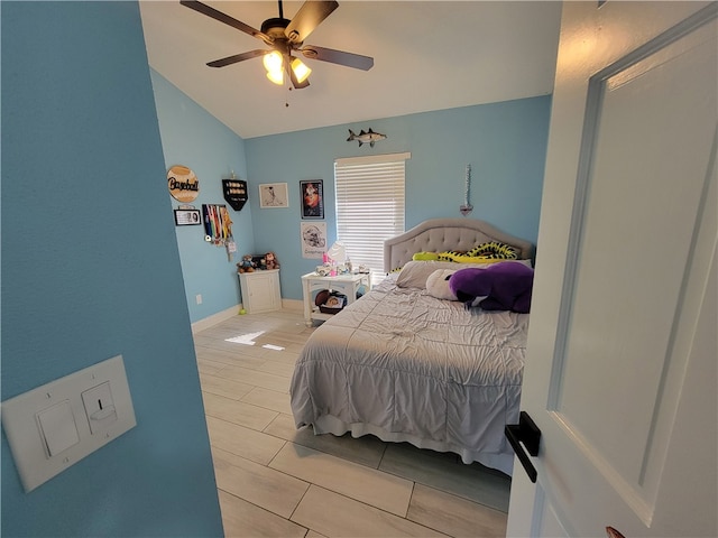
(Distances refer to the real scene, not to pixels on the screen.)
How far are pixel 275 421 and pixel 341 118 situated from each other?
3.23m

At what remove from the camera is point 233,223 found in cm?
396

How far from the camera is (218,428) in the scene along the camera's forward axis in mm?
1894

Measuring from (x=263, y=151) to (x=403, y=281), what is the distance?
282cm

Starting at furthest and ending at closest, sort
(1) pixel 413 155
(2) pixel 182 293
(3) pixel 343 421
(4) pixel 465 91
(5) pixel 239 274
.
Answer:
(5) pixel 239 274 > (1) pixel 413 155 > (4) pixel 465 91 > (3) pixel 343 421 > (2) pixel 182 293

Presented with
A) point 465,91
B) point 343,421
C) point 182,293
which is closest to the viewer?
point 182,293

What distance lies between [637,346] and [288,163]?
4042mm

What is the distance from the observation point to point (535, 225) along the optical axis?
2.91 metres

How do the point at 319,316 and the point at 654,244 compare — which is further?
the point at 319,316

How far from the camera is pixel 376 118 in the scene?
3.30 m

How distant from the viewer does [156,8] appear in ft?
7.09

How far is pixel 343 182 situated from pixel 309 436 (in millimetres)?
2894

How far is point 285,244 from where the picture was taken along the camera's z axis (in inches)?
163

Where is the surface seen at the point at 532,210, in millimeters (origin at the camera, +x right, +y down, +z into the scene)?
(1819, -618, 2932)

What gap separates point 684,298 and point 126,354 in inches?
32.5

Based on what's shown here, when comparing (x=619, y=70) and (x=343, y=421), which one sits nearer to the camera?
(x=619, y=70)

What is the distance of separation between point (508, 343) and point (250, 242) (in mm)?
3791

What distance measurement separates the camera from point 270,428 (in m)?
1.89

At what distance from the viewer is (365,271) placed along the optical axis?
3641 mm

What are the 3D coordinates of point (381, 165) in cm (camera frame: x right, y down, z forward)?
(28, -128, 345)

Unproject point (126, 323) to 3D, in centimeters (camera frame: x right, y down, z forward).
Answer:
(-41, 9, 49)

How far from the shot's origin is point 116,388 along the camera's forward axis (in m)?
0.48

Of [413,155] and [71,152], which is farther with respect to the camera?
[413,155]
